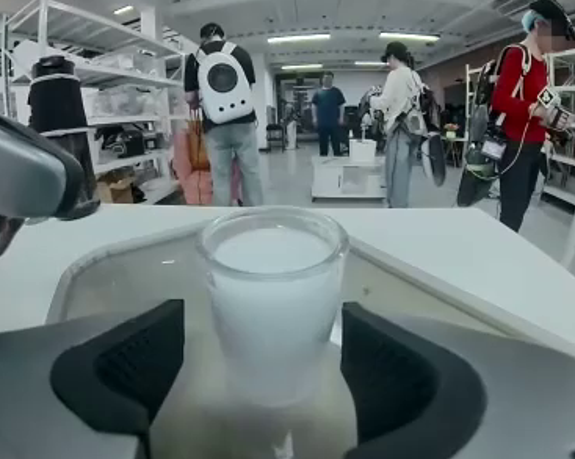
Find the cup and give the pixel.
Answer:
[270, 293]

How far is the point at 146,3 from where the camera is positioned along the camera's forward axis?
1.932 m

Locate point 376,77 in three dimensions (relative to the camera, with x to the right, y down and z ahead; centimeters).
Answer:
(220.3, -346.5, 472.5)

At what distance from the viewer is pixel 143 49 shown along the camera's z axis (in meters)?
1.834

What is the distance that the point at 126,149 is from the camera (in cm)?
191.5

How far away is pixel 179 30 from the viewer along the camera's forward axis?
10.152 feet

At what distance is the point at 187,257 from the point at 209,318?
0.083 meters

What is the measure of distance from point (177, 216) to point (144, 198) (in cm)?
235.8

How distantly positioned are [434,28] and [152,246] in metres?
6.416

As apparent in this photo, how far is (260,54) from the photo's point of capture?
14.559 ft

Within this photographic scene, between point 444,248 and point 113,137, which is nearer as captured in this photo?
point 444,248

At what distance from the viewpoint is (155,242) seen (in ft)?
0.770

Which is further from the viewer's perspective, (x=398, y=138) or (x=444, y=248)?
(x=398, y=138)

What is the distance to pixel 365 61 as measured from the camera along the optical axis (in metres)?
4.557

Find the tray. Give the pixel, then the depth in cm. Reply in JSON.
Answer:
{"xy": [105, 259], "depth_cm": 20.1}

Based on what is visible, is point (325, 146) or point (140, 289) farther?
point (325, 146)

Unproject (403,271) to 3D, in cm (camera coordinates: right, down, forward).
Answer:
(9.5, 3.7, 19.1)

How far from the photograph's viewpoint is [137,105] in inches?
70.68

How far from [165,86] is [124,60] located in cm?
76.4
